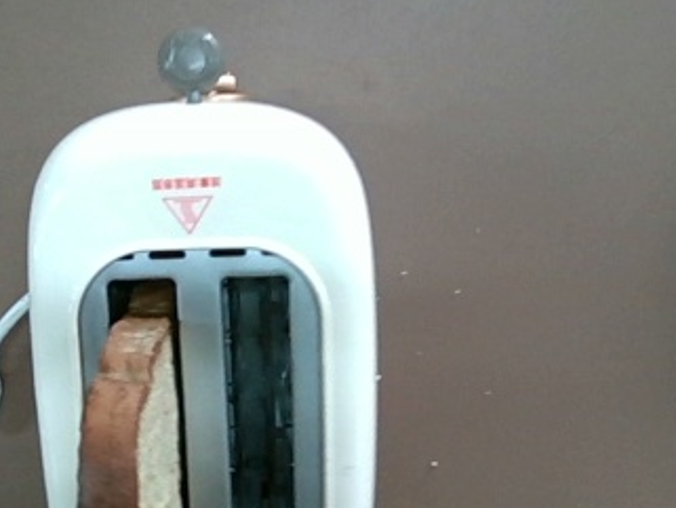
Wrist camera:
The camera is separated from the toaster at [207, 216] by 11.4 inches.
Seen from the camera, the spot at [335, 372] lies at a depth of 11.9 inches.
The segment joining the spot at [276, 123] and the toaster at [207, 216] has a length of 1.6 inches.
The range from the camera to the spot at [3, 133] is 17.1 inches.
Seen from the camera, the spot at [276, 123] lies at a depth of 11.7 inches.
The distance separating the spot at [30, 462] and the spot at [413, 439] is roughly 8.9 inches.
